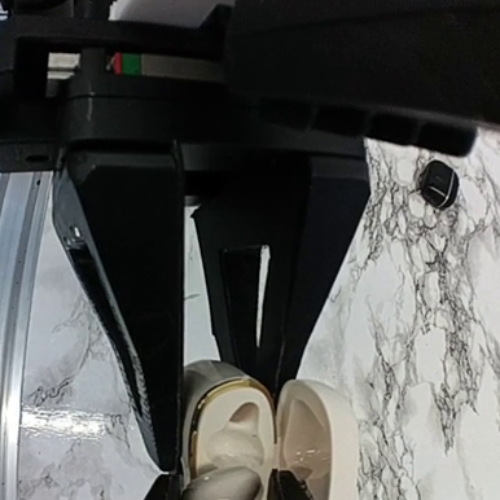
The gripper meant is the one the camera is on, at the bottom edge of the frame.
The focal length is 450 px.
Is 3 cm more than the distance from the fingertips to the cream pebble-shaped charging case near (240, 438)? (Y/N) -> Y.
